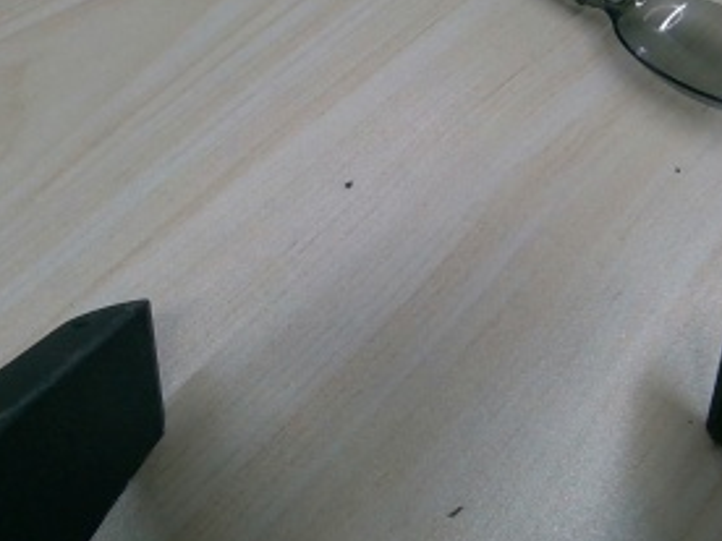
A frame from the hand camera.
Depth-wise, of point (372, 202) and point (422, 466), the nearer is point (422, 466).
Point (464, 526) is at a depth of 9.0 cm.
The 3D distance between point (464, 526) and point (443, 275) comes to 4.5 cm.
The z-distance from the camera to point (74, 301) is 11.1 cm.
Straight-line distance, point (422, 466) to point (85, 278): 7.4 cm.
The estimated distance from point (74, 301) to point (480, 403) is 7.9 cm.
The depth at point (85, 278) is 11.3 cm.
